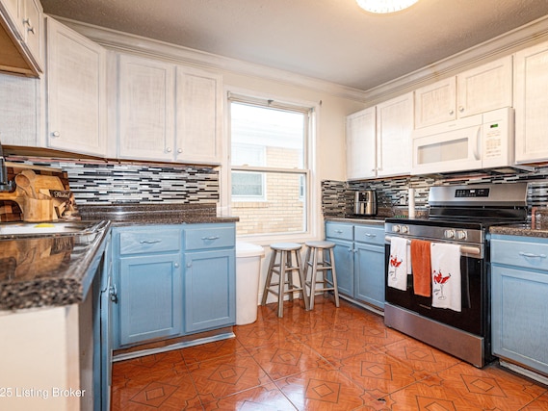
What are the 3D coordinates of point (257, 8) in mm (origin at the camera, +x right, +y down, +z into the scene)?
(-111, -1366, 2197)

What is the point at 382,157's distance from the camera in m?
3.19

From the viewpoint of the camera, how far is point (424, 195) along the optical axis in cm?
310

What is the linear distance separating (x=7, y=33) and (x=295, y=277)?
283cm

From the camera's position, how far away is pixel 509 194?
235 centimetres

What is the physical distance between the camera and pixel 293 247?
9.60ft

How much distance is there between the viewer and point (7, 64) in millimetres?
1807

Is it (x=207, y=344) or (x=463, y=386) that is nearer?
(x=463, y=386)

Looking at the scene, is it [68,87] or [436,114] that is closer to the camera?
[68,87]

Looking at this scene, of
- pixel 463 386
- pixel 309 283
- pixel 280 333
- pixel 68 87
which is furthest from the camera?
pixel 309 283

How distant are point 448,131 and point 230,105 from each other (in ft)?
6.49

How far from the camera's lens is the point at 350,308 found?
307 centimetres

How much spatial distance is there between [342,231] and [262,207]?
2.85 feet

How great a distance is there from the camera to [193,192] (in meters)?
2.90

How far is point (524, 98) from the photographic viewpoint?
2.11 metres

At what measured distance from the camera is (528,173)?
7.72 feet

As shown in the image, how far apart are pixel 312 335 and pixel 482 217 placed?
1.67m

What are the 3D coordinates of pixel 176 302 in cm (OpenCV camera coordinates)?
(-68, 69, 226)

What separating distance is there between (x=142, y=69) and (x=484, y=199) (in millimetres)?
2863

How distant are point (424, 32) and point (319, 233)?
6.94 ft

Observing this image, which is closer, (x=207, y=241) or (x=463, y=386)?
(x=463, y=386)

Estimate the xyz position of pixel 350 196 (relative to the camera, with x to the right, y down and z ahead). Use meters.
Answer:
(0.91, -0.10, 3.73)

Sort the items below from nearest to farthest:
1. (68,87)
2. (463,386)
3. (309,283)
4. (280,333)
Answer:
(463,386) → (68,87) → (280,333) → (309,283)
